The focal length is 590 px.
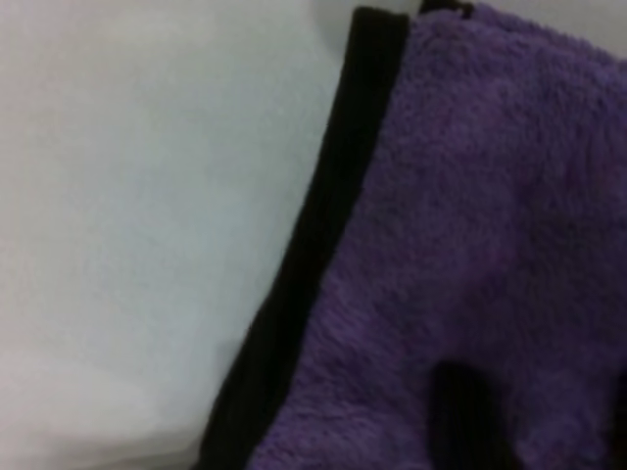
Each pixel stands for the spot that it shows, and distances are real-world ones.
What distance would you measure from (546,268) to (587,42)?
1.75 inches

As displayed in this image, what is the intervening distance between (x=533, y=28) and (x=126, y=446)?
0.133 meters

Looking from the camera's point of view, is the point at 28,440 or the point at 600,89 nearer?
the point at 600,89

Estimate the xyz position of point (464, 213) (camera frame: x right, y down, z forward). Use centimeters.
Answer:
(3.1, -0.5, 11.9)

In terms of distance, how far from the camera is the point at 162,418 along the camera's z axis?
148mm

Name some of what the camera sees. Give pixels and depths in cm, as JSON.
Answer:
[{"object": "fuzzy purple cloth", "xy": [470, 255], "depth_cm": 12.1}]

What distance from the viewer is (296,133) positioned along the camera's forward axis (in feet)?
0.418

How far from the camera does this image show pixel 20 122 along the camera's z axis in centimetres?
13.0

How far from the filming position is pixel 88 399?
14.9 centimetres

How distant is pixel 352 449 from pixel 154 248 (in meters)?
0.063

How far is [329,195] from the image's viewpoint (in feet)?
0.400

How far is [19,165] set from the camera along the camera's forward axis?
5.24 inches

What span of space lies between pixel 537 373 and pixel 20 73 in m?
0.126

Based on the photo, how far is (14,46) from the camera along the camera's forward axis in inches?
4.96

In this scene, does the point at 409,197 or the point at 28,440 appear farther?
the point at 28,440

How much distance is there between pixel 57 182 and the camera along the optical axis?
134 mm

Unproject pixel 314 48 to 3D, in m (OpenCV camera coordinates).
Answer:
(0.001, -0.039, 0.123)

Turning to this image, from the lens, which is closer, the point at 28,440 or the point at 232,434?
the point at 232,434
